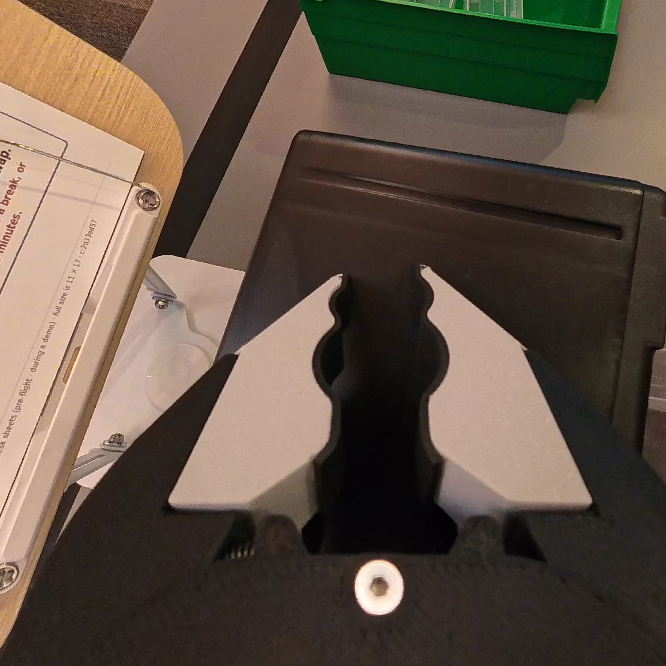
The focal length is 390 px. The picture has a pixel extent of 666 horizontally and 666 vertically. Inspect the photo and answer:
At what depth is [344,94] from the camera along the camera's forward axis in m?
0.42

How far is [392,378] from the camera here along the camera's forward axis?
143 millimetres

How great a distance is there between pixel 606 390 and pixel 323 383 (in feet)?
0.34

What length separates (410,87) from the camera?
0.41 meters

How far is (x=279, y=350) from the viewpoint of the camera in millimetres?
98

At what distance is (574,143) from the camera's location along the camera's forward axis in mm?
359

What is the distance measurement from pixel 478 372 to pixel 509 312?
0.214 ft

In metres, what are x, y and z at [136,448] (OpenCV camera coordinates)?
(-0.035, 0.021, 0.078)

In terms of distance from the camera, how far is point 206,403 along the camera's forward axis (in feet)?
0.28

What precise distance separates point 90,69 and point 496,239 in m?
0.24

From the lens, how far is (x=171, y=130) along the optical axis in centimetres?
25.3

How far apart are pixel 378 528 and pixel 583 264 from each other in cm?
12.1

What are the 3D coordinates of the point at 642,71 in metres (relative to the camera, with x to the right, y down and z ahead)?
(0.325, -0.274, 0.358)

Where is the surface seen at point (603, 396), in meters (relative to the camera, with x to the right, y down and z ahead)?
(0.095, 0.022, 0.127)

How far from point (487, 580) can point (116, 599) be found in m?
0.05

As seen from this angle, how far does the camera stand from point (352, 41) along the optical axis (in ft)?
1.23

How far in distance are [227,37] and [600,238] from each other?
51.1 cm

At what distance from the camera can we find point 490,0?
15.82 inches
